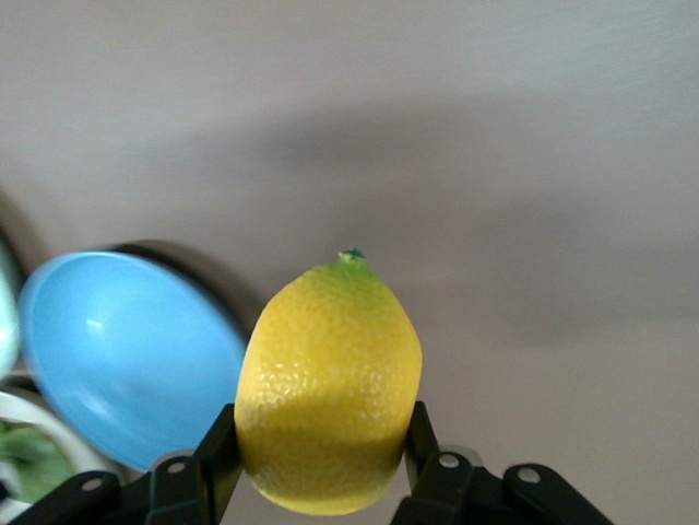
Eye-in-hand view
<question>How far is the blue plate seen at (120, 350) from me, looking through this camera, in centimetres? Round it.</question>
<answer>33 cm.</answer>
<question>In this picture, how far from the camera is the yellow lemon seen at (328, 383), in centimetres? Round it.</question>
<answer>12 cm.</answer>
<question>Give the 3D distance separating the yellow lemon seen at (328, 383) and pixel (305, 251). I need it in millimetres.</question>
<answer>161 mm.</answer>
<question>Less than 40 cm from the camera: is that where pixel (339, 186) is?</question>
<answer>Yes.</answer>
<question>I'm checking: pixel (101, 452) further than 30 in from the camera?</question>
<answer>No.</answer>
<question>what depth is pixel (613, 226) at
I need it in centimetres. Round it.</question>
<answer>22 cm.</answer>
